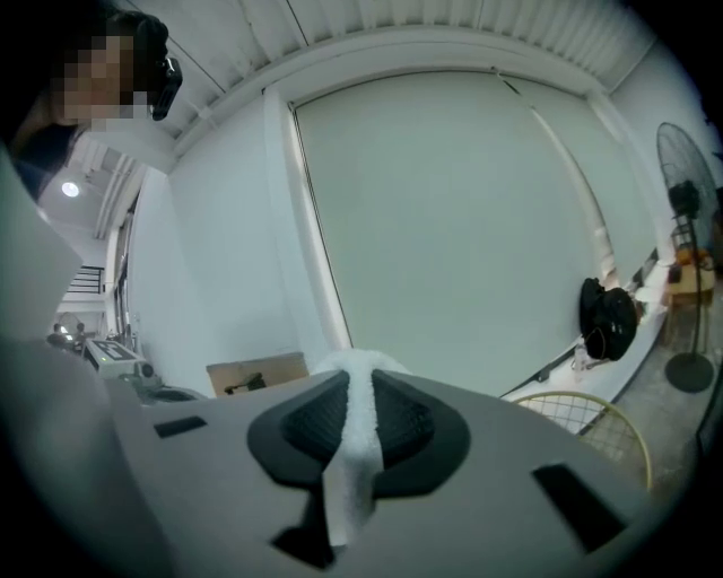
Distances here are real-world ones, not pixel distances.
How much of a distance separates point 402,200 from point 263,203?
588 millimetres

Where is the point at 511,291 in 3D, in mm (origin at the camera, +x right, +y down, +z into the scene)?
(665, 29, 608)

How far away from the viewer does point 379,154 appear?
2.337 feet

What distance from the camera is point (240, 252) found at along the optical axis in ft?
2.00

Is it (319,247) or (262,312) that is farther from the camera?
(319,247)

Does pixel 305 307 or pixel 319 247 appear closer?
pixel 305 307

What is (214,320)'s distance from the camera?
0.62 metres

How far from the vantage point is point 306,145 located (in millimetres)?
776

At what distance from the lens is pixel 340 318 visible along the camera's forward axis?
0.65 metres

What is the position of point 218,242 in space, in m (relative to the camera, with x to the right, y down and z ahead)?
(-0.658, -0.201, 0.641)

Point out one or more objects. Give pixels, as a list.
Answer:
- basket [590, 421]
- towel [358, 443]

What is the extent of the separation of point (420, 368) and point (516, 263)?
0.64 metres

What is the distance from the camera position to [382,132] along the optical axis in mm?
716

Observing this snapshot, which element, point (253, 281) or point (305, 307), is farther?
point (253, 281)

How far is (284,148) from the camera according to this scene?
0.59m

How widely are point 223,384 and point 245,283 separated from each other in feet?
1.60

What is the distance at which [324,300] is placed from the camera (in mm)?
581

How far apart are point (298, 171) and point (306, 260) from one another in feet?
1.61
